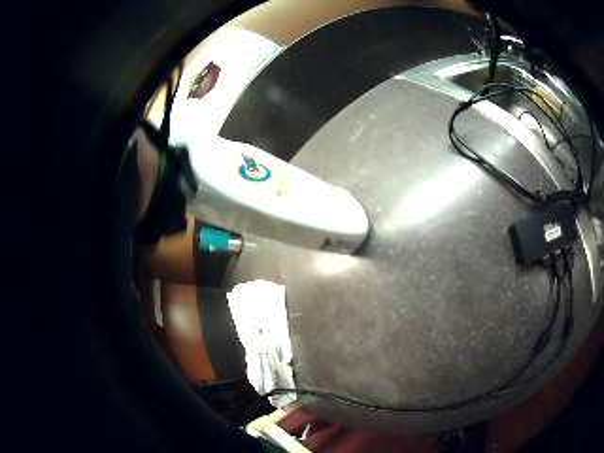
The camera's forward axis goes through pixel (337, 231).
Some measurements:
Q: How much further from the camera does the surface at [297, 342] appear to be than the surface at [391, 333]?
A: 9.5 cm farther.
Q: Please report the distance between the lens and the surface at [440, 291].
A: I'd estimate 11.3 cm.
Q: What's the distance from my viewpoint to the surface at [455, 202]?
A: The surface at [455, 202] sits about 11.9 cm away.
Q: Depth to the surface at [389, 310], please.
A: 14.2 cm from the camera.
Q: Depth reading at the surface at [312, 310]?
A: Depth: 21.7 cm.
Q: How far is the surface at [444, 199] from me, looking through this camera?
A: The depth is 12.8 cm.
